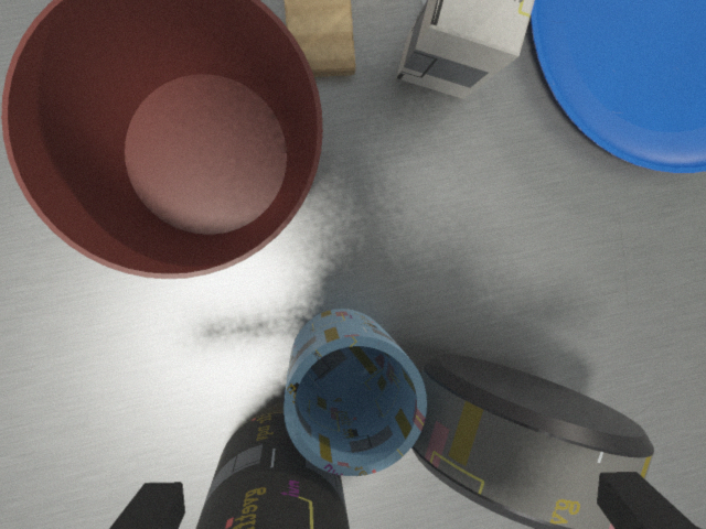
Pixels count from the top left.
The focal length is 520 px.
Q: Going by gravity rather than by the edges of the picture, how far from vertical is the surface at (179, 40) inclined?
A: 12 degrees
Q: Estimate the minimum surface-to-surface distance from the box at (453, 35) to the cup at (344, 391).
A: 4.0 in
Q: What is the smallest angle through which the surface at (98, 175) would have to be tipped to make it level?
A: 76 degrees
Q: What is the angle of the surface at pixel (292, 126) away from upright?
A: 15 degrees
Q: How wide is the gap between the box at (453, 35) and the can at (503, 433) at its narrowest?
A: 4.3 in
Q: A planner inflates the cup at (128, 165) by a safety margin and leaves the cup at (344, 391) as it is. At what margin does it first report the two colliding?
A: 1.4 in
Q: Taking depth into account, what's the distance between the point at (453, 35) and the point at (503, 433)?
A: 5.1 in
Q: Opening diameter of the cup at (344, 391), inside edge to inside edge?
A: 1.6 in
